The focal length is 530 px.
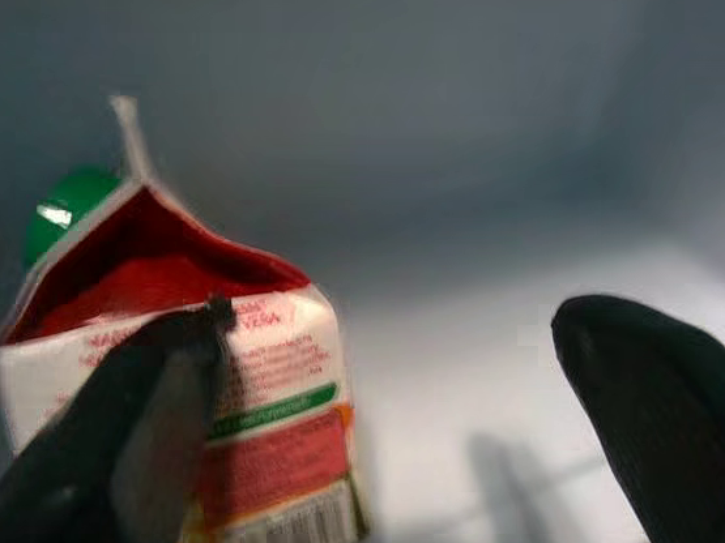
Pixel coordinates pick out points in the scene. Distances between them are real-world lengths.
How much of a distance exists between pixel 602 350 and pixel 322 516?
79 mm

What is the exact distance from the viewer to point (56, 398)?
0.326 feet

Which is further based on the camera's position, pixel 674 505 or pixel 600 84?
pixel 600 84

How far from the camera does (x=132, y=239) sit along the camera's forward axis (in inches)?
4.79

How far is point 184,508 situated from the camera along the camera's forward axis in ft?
0.265

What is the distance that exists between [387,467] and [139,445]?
0.148 metres

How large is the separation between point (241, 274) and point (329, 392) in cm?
3.4

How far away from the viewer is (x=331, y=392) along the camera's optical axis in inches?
4.87

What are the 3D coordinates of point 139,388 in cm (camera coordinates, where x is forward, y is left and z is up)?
(6.7, 2.9, -1.5)

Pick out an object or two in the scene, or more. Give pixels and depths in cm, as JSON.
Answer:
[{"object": "small carton", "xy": [241, 440], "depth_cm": 11.4}]

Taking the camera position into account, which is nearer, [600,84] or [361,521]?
[361,521]

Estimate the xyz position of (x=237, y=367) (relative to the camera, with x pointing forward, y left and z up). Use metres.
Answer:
(0.109, 0.026, -0.020)

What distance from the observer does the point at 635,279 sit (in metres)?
0.288

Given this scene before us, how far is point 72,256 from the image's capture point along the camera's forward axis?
0.114m

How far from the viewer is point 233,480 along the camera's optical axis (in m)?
0.115

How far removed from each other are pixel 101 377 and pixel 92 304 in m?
0.048

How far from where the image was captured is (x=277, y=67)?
0.739ft

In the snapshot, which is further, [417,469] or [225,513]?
[417,469]
